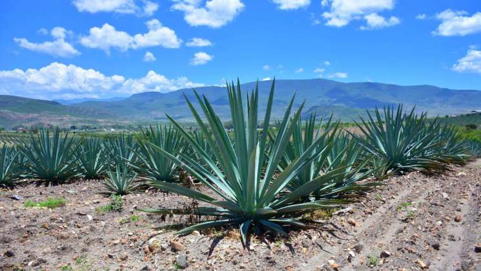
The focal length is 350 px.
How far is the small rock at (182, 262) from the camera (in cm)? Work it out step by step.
Edge pixels: (181, 254), (181, 268)
True span ≈ 13.0 cm
Apparent span = 268 − 254 = 14 px
Distance from the camera = focal length × true span ÷ apparent span = 350 × 13.0 ÷ 14 = 325.0 cm
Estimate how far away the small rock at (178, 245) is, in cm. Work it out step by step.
Edge pixels: (169, 245), (184, 247)
True span ≈ 14.4 cm
Apparent span = √((184 − 169)² + (247 − 245)²) = 15 px
Distance from the camera = focal length × true span ÷ apparent span = 350 × 14.4 ÷ 15 = 336.0 cm
